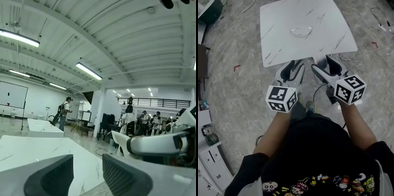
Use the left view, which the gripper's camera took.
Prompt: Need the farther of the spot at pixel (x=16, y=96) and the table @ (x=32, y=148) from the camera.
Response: spot at pixel (x=16, y=96)

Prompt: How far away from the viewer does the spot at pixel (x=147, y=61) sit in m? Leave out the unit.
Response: 2.33

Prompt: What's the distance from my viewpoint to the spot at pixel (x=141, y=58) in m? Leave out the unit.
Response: 2.29

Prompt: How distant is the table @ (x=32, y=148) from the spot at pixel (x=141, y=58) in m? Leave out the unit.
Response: 2.99

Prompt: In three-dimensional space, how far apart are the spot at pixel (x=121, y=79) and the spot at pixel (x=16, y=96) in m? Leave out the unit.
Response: 4.54

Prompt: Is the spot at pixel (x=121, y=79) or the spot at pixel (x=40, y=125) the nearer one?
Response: spot at pixel (x=40, y=125)

